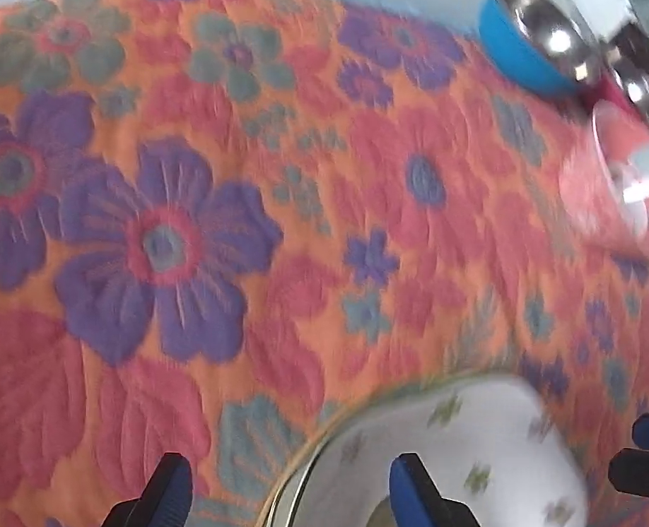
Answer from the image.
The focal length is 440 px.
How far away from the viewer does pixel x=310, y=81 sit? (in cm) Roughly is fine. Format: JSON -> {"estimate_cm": 26}
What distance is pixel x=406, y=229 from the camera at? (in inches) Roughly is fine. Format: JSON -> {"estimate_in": 10}
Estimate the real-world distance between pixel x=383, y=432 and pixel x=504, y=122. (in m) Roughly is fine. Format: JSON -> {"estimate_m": 0.27}
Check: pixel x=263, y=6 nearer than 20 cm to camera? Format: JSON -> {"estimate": false}
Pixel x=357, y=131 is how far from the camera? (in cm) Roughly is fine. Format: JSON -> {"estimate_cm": 26}
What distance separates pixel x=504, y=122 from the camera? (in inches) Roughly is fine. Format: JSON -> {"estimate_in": 12}
